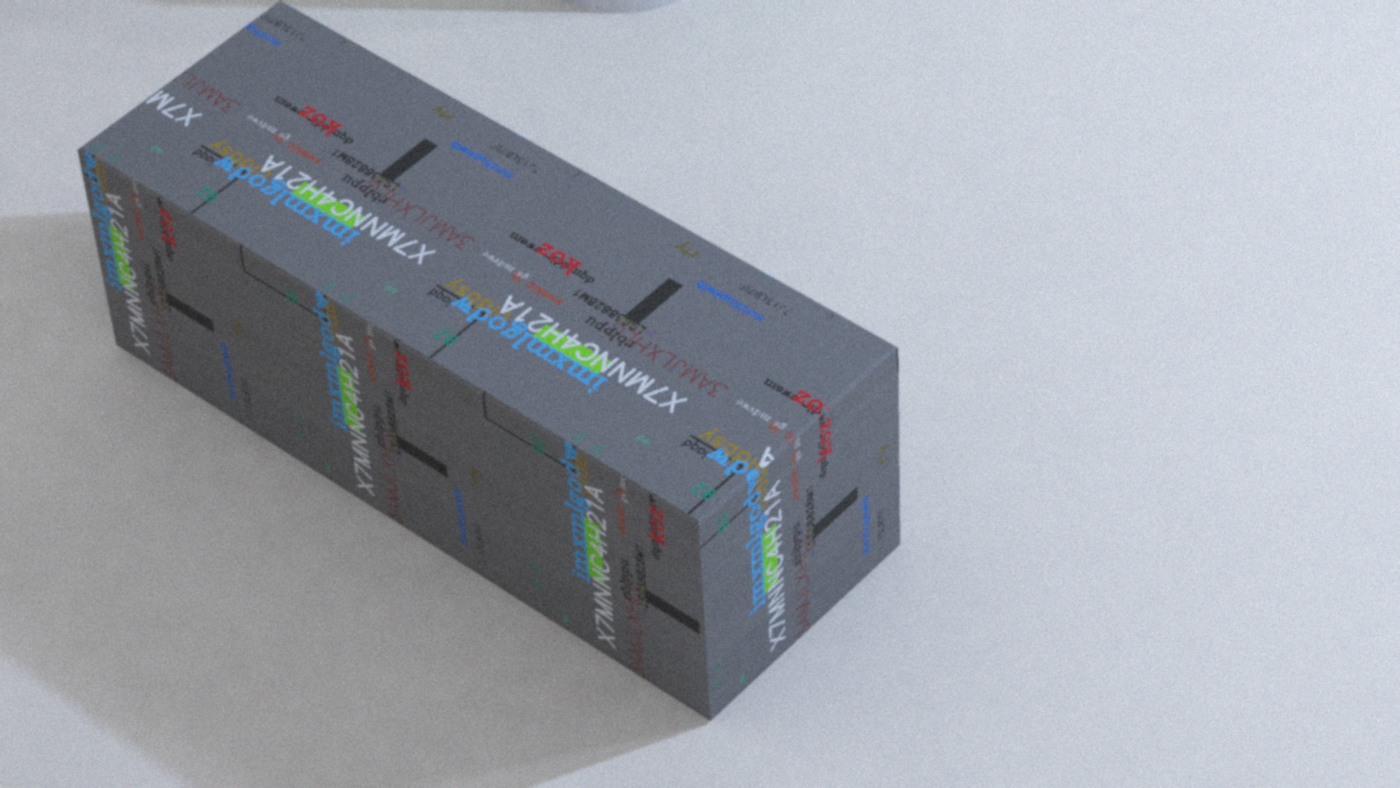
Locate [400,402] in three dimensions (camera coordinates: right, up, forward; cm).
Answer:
(-7.4, -0.2, 102.4)

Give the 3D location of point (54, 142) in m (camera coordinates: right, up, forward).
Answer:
(-0.181, 0.071, 1.170)

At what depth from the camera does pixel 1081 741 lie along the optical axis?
1004mm

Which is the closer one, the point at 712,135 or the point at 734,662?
the point at 734,662

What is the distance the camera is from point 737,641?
39.53 inches

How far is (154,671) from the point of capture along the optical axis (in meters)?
1.03

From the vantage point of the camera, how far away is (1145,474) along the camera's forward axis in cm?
106.4

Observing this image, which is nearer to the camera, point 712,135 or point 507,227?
point 507,227

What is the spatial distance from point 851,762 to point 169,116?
9.59 inches

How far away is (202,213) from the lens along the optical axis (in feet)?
3.42

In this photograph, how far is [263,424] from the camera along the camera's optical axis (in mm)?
1080

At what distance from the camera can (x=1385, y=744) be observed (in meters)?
1.00

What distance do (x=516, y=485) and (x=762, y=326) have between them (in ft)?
0.23

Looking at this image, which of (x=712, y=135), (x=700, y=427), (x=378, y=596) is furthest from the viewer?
(x=712, y=135)

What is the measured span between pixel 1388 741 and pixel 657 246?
0.21m

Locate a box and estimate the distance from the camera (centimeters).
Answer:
(501,353), 100.2 centimeters

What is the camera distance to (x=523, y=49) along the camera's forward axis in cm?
118.9

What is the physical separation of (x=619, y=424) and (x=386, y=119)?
4.95 inches
